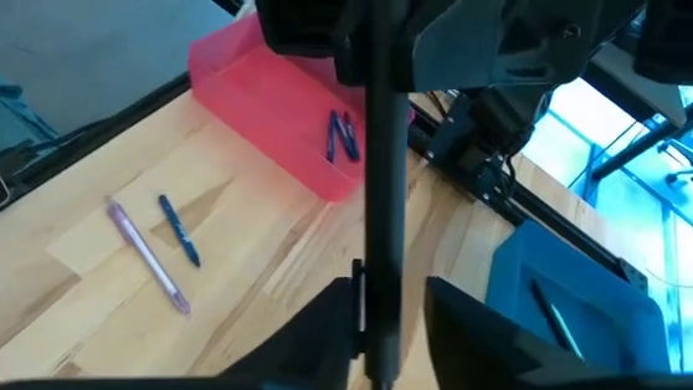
Sweeping right in the camera image, does the gripper travel away from or toward the thin purple pen at (117, 215)? Answer in JSON.
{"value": "away from"}
Of left or right, which half of the picture contains the dark pen at (167, 206)? Answer in JSON.
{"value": "left"}
In an unaltered print of this photo, which half, right or left, should you tell a friend to check for the dark pen at (167, 206)? Answer in JSON.
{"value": "left"}
